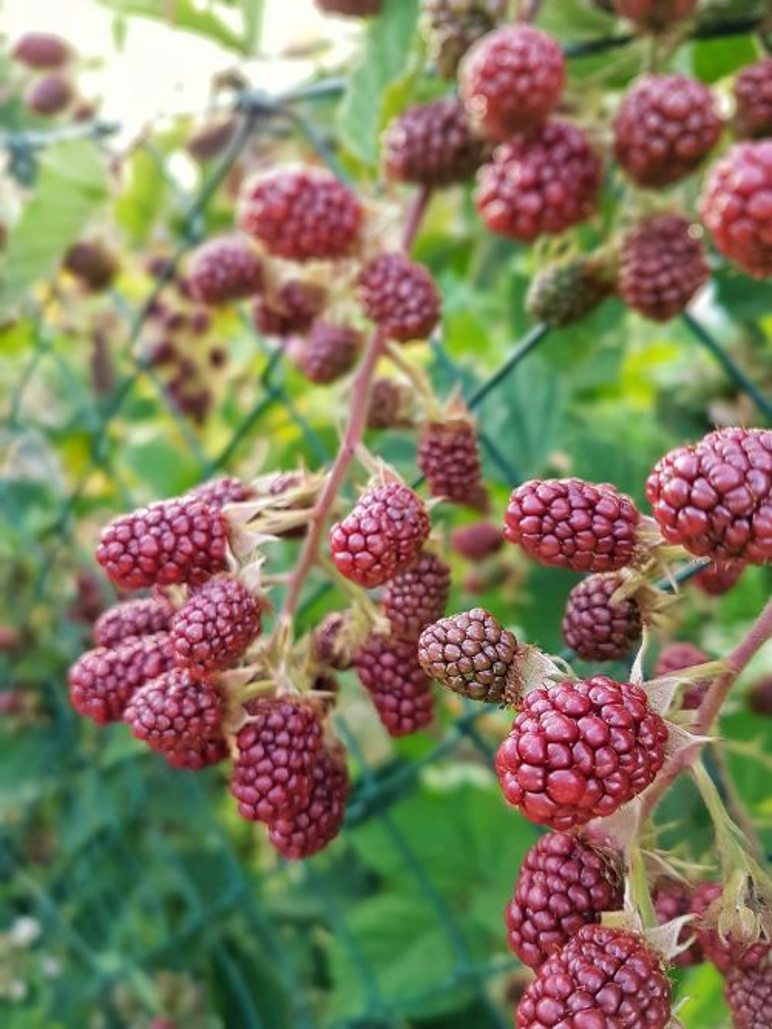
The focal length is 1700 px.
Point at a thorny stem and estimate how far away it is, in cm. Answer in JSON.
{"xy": [348, 436], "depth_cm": 27.4}
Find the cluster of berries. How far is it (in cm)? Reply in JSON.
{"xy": [209, 663], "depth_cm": 23.4}
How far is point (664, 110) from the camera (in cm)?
28.5
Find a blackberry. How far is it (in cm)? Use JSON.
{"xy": [539, 183], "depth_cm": 29.0}
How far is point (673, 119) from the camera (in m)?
0.285
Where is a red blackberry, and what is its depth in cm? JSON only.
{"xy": [581, 751], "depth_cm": 19.8}
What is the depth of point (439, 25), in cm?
32.1
